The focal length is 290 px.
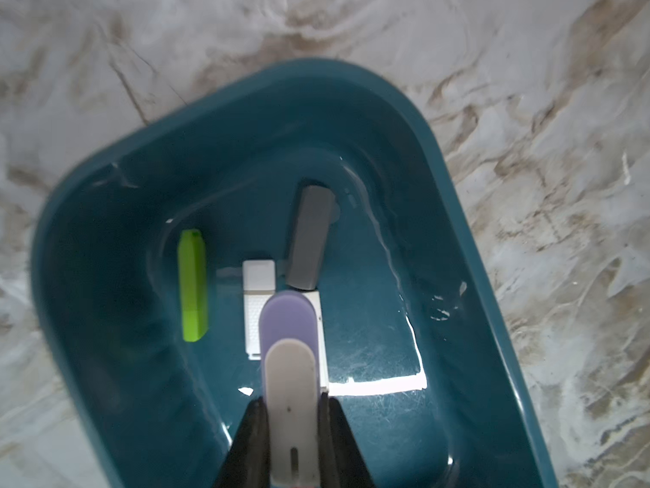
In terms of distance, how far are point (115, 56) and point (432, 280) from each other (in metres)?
0.21

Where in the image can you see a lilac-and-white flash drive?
[290, 340]

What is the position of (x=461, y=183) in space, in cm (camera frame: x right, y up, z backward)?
(7.6, 3.2, -17.3)

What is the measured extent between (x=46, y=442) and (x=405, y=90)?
303 mm

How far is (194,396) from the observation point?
16.6 cm

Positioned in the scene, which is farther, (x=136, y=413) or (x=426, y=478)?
(x=426, y=478)

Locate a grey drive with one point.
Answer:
[310,237]

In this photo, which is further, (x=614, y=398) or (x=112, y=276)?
(x=614, y=398)

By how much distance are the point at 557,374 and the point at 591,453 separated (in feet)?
0.17

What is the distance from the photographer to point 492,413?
0.456ft

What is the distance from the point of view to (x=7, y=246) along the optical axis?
0.519 feet

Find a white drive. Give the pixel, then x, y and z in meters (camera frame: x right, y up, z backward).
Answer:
[259, 274], at (-0.038, -0.017, -0.162)

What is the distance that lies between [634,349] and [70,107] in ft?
1.17

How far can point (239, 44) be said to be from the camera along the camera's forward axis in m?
0.16

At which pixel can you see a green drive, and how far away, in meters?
(193,290), 0.152 meters

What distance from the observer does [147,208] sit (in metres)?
0.14

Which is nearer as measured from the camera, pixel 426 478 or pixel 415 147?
pixel 415 147

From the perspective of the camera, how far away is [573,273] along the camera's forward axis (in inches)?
7.18

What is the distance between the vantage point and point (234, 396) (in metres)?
0.17

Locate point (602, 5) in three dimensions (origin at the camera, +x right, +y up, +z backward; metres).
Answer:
(0.147, 0.120, -0.173)

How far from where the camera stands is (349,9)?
0.16 meters
